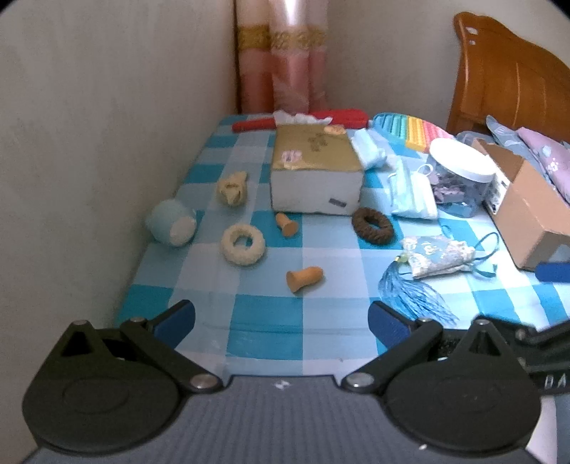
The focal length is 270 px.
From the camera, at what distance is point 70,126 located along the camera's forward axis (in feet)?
0.421

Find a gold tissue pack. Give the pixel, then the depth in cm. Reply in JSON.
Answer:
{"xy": [315, 171], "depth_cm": 25.4}

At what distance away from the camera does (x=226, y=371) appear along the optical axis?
0.167m

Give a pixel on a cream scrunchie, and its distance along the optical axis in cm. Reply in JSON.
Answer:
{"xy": [242, 243], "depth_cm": 25.9}

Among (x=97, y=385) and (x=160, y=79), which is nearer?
(x=97, y=385)

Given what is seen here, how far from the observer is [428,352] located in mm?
76

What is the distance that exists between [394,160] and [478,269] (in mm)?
238

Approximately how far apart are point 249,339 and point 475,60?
1355 millimetres

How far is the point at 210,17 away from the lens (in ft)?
1.149

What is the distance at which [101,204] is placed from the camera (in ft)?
0.592

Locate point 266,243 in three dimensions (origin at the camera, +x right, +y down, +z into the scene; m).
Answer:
(-0.016, 0.004, 0.260)

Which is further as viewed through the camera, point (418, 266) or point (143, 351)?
point (418, 266)

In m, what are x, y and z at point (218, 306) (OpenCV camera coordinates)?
(-0.053, 0.054, 0.208)

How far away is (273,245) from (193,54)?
12.76 inches

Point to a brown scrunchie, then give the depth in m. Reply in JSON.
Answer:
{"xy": [372, 226], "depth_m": 0.277}

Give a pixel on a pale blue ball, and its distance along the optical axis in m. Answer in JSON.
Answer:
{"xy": [171, 227], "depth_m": 0.231}

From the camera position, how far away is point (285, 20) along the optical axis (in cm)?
44.2

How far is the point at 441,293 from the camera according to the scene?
211 millimetres

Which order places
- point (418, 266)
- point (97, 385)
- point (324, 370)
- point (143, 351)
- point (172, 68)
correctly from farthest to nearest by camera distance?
point (172, 68), point (418, 266), point (324, 370), point (143, 351), point (97, 385)

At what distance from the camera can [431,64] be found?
904mm

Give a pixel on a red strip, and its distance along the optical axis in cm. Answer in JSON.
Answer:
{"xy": [340, 118], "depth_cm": 48.9}

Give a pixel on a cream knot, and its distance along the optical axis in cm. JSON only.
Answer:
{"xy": [232, 187], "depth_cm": 28.5}

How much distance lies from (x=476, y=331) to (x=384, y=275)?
0.159 m
